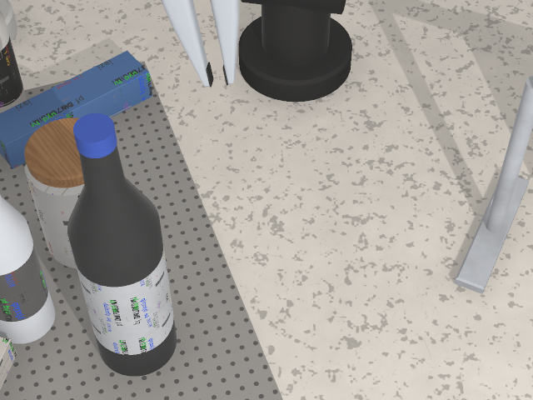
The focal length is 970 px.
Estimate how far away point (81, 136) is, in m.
0.703
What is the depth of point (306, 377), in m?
0.918
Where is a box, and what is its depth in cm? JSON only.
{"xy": [77, 101], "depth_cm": 109.5}
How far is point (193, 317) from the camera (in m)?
0.958
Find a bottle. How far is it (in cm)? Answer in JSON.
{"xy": [120, 257], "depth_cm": 77.3}
